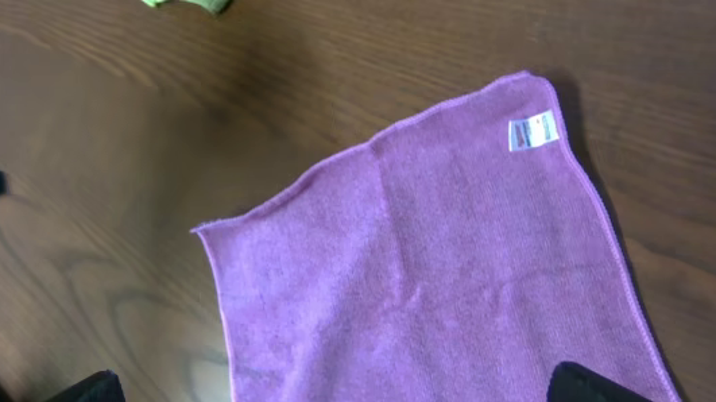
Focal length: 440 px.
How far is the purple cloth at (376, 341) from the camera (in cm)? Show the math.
Actual size ≈ 30.6 cm
Edges: (235, 398), (617, 247)
Apparent size = √((617 - 235)² + (398 - 247)²) = 411 px
Distance = focal length · actual size / apparent size = 440 · 30.6 / 411 = 32.8 cm
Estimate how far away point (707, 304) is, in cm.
25.8
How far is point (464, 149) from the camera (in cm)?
33.2
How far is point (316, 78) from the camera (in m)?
0.397
